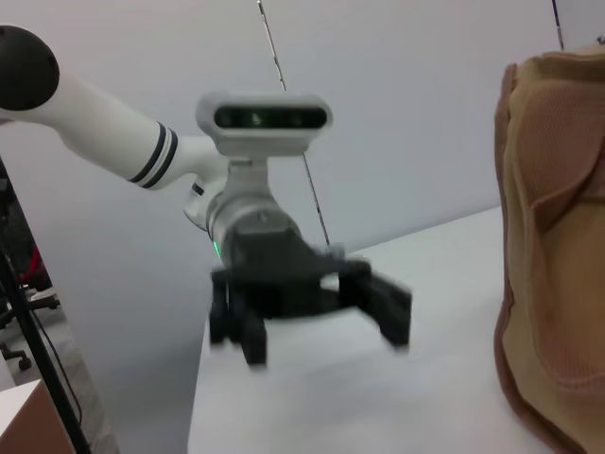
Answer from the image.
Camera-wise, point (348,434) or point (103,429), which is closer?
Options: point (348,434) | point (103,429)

point (348,434)

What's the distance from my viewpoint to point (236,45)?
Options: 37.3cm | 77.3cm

77.3cm

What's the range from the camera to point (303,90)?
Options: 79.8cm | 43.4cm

79.8cm

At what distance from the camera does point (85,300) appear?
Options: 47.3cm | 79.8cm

79.8cm

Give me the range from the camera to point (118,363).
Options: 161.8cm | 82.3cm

82.3cm

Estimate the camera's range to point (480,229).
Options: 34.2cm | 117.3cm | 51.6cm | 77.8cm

77.8cm

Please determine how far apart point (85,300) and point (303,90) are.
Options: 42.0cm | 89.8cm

42.0cm

